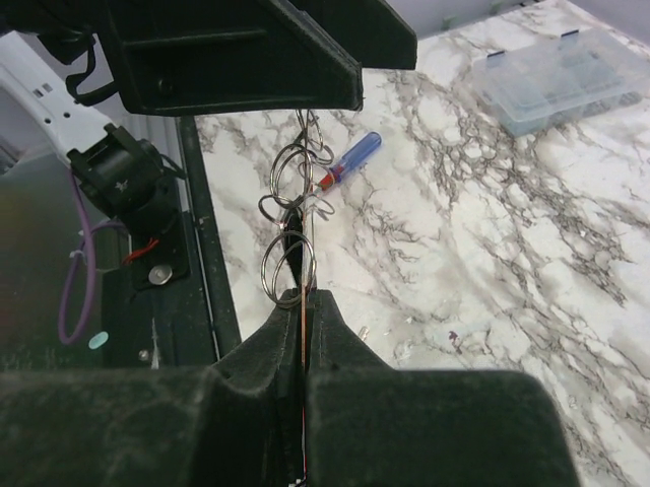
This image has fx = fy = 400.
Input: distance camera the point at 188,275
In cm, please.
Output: 49.1 cm
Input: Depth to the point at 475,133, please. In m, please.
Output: 0.556 m
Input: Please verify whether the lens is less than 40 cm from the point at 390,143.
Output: no
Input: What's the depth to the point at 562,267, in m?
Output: 0.425 m
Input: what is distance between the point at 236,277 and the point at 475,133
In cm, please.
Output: 38.1 cm
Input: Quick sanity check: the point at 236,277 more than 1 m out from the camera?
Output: no
